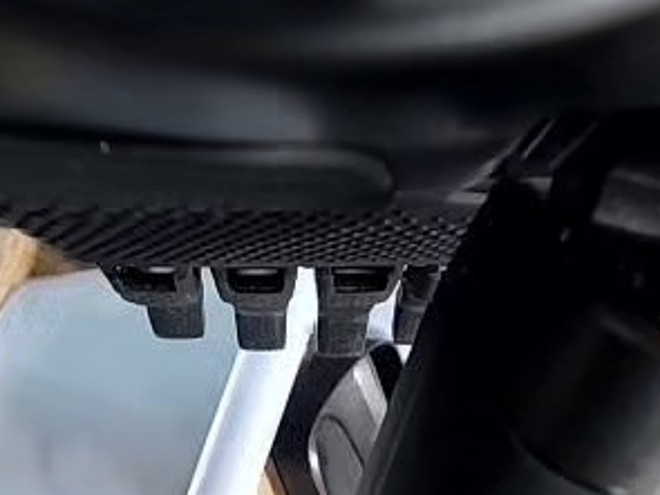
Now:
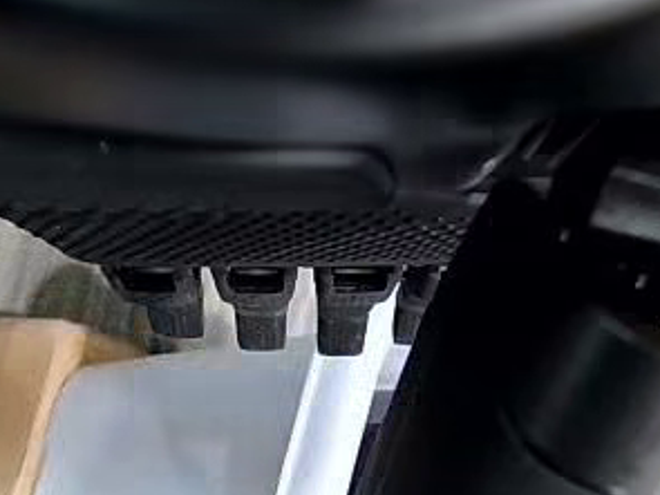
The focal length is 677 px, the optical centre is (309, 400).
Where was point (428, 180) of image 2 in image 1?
on the gripper
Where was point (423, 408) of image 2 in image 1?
on the gripper
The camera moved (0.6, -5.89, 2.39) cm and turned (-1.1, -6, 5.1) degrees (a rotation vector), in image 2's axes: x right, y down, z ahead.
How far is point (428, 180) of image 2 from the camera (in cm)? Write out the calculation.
Match in image 1: it moves with the camera, so can't triangulate
Depth by eye ~ 6.1 cm
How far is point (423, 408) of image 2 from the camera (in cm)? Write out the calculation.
Match in image 1: it moves with the camera, so can't triangulate
Depth by eye ~ 7.0 cm
